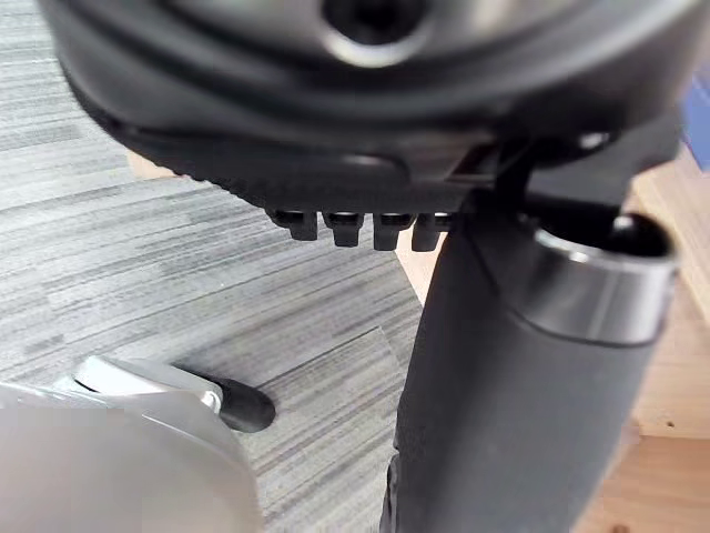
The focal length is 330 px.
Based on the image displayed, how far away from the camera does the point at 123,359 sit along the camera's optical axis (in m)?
0.508

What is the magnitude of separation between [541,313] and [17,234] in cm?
71.6

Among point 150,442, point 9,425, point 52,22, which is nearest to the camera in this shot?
point 52,22

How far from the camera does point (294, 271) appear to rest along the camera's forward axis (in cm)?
63.5

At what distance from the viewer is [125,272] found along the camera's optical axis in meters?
0.534

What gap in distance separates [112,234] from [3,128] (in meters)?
0.243

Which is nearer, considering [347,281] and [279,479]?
[279,479]

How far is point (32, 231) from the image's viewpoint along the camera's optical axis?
19.69 inches

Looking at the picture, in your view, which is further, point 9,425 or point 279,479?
point 279,479

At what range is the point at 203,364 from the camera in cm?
54.4

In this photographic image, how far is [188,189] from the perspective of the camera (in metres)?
0.597

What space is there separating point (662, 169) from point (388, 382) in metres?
0.519

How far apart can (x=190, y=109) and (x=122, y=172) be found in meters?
0.676

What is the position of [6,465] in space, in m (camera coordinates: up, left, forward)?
(-0.056, 0.112, 0.098)

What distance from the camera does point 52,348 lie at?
47.8 cm

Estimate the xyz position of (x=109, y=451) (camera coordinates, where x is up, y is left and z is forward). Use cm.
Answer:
(-6.4, 10.0, 12.7)

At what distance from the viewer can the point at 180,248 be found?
57.1 centimetres

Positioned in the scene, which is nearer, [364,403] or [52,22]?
[52,22]

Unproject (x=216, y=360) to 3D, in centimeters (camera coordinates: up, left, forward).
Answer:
(-12.5, 25.2, 55.1)

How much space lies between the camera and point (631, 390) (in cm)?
4.8

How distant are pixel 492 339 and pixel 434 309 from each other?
0.61 inches

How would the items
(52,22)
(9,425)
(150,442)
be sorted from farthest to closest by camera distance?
(150,442) > (9,425) > (52,22)
